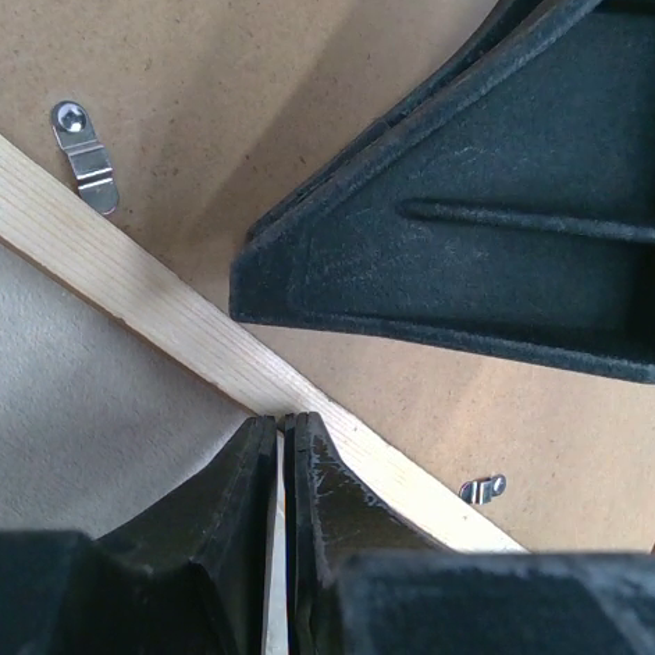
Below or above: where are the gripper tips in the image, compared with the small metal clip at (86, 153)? Below
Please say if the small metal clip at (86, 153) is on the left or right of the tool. Left
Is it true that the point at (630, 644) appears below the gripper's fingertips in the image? Yes
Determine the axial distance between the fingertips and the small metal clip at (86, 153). 2.9 centimetres
